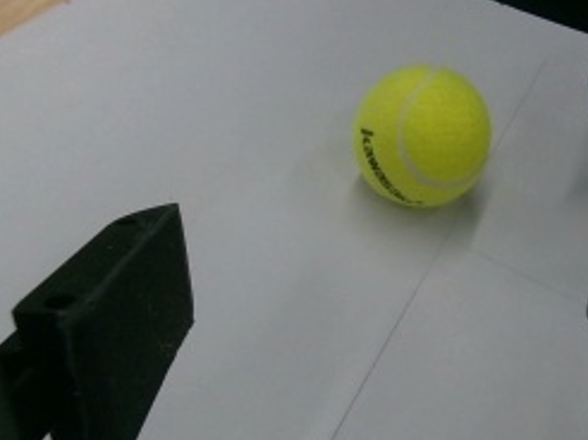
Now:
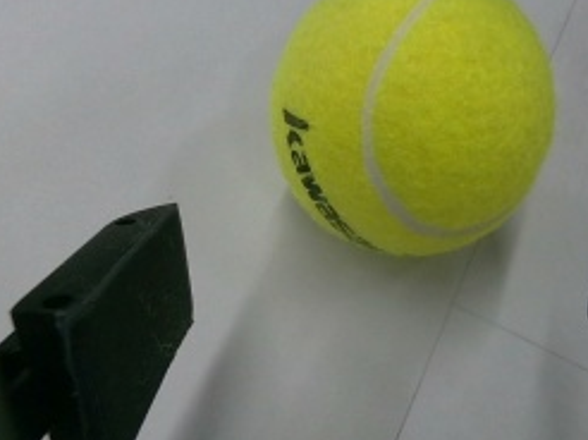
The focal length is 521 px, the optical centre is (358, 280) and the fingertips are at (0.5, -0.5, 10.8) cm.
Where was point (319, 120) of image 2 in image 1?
[378, 130]
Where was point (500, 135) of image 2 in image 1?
[459, 135]
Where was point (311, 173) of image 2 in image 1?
[373, 155]
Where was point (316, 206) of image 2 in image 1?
[374, 174]
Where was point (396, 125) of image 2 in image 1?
[412, 130]
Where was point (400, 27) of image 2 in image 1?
[414, 90]
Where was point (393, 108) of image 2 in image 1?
[411, 123]
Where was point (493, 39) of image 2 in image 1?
[456, 96]
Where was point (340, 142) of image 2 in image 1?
[387, 139]
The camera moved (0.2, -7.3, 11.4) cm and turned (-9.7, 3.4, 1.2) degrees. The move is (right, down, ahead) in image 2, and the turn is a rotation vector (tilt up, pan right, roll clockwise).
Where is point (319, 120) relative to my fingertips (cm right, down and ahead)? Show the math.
Match in image 1: (378, 130)
Lens distortion: small
Corrected for the turn = (378, 130) rotated by (9.7, -3.4, -1.2) degrees = (343, 29)
Parallax in y = 29 − 120 = -91 px
Pixels from centre = 29 − 280 = -251 px
Depth = (focal length × move down − pixels from centre × move ahead) ÷ parallax = (521 × (-7.3) − (-251) × 11.4) ÷ (-91) = (-3803.3 − (-2861.4)) ÷ (-91) = -941.9 ÷ (-91) = 10.4 cm
Right of the camera = (x − centre x) × depth ÷ focal length = (319 − 358) × 10.4 ÷ 521 = -0.8 cm
Down from the camera = (y − centre y) × depth ÷ focal length = (120 − 280) × 10.4 ÷ 521 = -3.2 cm
Offset = (right, down, depth) − fingertips = (-0.8, -3.2, 10.4) − (0.5, -0.5, 10.8) = (-1.3, -2.7, -0.4) cm
If I closed now, would that point be between the fingertips? no
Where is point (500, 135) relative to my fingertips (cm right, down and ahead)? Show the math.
Match in image 1: (459, 135)
Lens distortion: small
Corrected for the turn = (459, 135) rotated by (9.7, -3.4, -1.2) degrees = (429, 34)
Parallax in y = 34 − 135 = -101 px
Pixels from centre = 34 − 280 = -246 px
Depth = (focal length × move down − pixels from centre × move ahead) ÷ parallax = (521 × (-7.3) − (-246) × 11.4) ÷ (-101) = (-3803.3 − (-2804.4)) ÷ (-101) = -998.9 ÷ (-101) = 9.9 cm
Right of the camera = (x − centre x) × depth ÷ focal length = (500 − 358) × 9.9 ÷ 521 = 2.7 cm
Down from the camera = (y − centre y) × depth ÷ focal length = (135 − 280) × 9.9 ÷ 521 = -2.8 cm
Offset = (right, down, depth) − fingertips = (2.7, -2.8, 9.9) − (0.5, -0.5, 10.8) = (2.2, -2.3, -0.9) cm
If I closed now, would that point be between the fingertips? no
